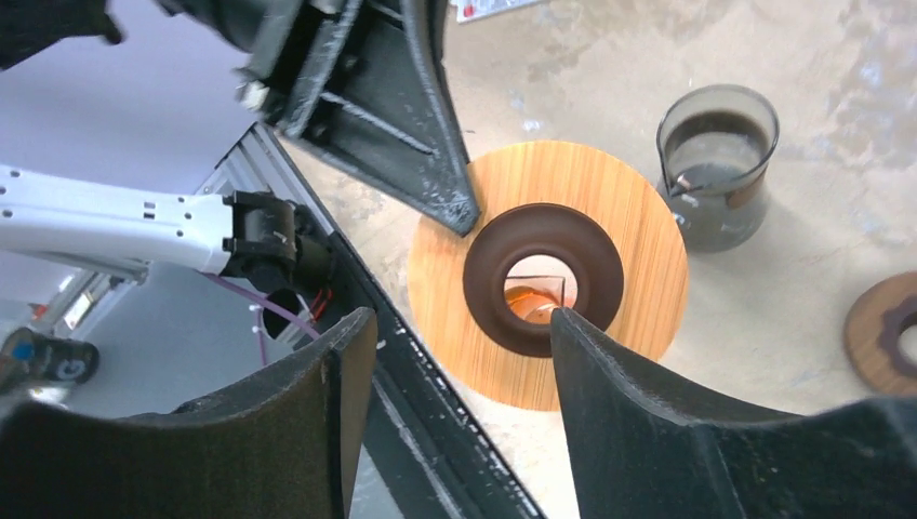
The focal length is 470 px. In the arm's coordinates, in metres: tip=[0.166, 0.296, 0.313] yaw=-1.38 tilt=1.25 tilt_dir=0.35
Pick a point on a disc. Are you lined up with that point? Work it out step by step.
Disc: pixel (574, 210)
Going straight down, the gripper lands at: (526, 343)
Gap right in the image ≈ 0.029 m
Gap up in the image ≈ 0.049 m
Image right, in the arm's axes = (cos(yaw), sin(yaw)) = (cos(-1.38), sin(-1.38)) = (0.190, -0.982)
Image up, in the arm's axes = (-sin(yaw), cos(yaw)) = (0.982, 0.190)
Move = gap right × image right + gap up × image up = 0.029 × (0.190, -0.982) + 0.049 × (0.982, 0.190) = (0.054, -0.019) m
Target = tip + move = (0.166, 0.296) + (0.054, -0.019) = (0.220, 0.277) m
Distance to move = √(0.054² + (-0.019)²) = 0.057 m
Lined up (within 0.02 m)? 0.057 ≥ 0.02, so no
